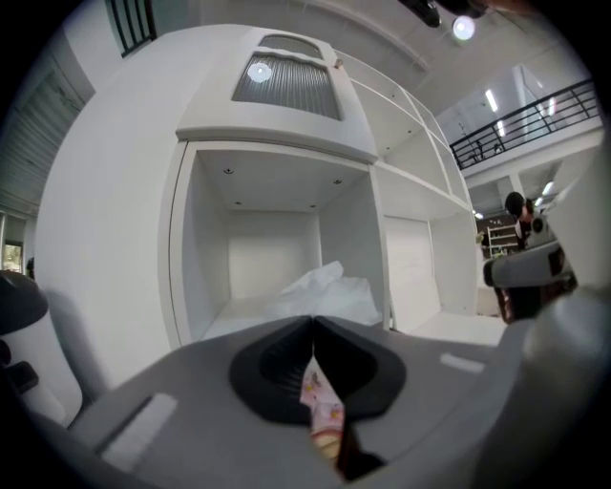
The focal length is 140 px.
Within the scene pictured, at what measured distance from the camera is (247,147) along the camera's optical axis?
6.11 inches

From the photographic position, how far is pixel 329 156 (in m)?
0.194

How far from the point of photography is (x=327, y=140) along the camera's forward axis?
176mm

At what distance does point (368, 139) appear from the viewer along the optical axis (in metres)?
0.206

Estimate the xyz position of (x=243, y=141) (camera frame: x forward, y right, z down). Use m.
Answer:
(0.153, -0.081, -0.131)

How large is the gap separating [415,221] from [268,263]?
2.388ft

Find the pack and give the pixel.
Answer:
(320, 414)

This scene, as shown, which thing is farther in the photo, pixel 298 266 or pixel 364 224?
pixel 298 266

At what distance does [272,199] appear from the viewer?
312 millimetres

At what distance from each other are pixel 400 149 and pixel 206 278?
0.817 meters

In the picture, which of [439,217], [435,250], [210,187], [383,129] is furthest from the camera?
[435,250]

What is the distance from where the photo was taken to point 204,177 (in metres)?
0.173

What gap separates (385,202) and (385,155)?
1.296 feet

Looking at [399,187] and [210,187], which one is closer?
[210,187]

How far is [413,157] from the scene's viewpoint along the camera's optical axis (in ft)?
1.529

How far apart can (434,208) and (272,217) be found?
60.5cm

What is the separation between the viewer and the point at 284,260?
1.307 ft

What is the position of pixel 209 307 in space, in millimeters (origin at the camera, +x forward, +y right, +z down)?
(184, -148, 96)
